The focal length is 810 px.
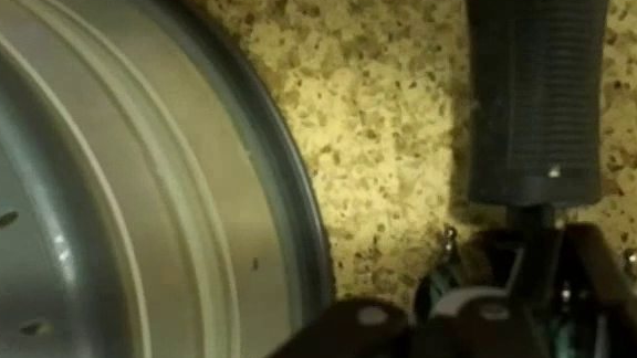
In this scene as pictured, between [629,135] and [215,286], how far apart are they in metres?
0.120

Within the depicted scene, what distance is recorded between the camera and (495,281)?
0.167 m

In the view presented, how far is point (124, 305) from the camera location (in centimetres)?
18.7

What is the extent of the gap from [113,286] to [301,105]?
8.9cm

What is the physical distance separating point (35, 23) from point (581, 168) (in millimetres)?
141

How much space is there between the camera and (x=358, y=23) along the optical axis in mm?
243

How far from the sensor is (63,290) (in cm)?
18.0

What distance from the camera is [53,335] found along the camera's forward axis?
181 mm

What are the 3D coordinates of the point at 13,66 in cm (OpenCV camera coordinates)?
(-6.9, -2.6, 19.6)

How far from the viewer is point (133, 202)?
0.199 metres

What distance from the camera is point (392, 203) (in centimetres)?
24.1

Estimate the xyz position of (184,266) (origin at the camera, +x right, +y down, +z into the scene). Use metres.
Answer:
(-0.033, 0.022, 0.205)

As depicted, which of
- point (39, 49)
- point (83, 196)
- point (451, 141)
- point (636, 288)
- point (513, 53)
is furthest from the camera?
point (451, 141)

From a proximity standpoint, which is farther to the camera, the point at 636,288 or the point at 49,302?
the point at 49,302

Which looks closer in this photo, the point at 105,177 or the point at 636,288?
the point at 636,288

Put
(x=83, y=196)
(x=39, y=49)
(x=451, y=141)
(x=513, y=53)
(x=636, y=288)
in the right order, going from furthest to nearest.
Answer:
(x=451, y=141), (x=39, y=49), (x=83, y=196), (x=513, y=53), (x=636, y=288)

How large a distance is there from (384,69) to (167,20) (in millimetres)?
66

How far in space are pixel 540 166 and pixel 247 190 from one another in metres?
0.095

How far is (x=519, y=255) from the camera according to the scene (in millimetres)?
155

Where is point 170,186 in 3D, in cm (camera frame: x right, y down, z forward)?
(-3.7, 0.2, 21.2)

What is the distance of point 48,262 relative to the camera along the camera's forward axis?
0.181m

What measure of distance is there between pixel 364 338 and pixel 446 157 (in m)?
0.125

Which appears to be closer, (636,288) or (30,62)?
(636,288)
